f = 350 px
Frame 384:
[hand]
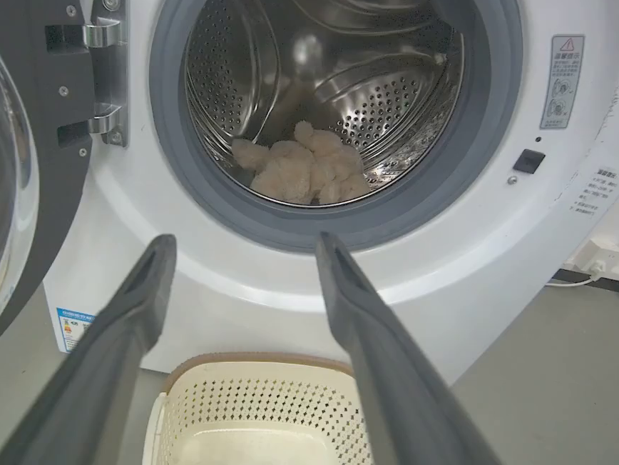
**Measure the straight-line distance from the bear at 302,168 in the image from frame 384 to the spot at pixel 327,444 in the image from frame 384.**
Estimated: 44.7 cm.

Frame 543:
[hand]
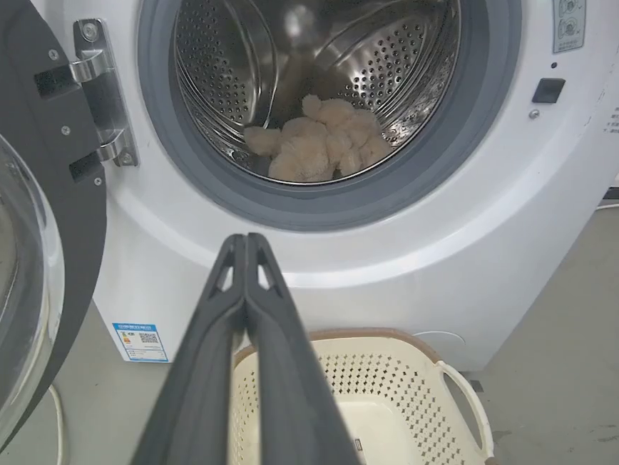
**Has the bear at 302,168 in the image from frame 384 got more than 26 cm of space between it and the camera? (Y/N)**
Y

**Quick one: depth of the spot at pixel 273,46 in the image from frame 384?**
Close to 61.7 cm.

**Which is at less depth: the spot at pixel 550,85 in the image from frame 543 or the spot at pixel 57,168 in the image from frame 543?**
The spot at pixel 57,168 in the image from frame 543, it seems.

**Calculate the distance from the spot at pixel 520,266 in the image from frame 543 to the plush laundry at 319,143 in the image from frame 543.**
About 34.3 cm, straight-line.

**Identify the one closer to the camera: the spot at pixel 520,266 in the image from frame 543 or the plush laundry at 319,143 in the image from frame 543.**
The spot at pixel 520,266 in the image from frame 543 is the nearer one.

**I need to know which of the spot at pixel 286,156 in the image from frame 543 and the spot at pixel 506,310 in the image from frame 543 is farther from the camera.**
I think the spot at pixel 286,156 in the image from frame 543.

